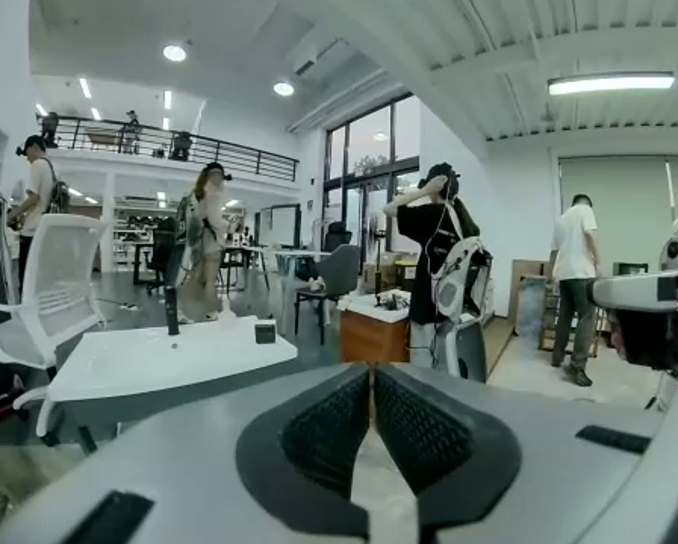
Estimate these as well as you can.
[request] Point to any table, then give the depth in cm. Answer "n/a" if you can't see it.
[reply] (170, 365), 60 centimetres
[request] How far away does the point at (223, 76) sit from the point where this was shot? Report lengths in cm. Round it.
[reply] Roughly 466 centimetres.
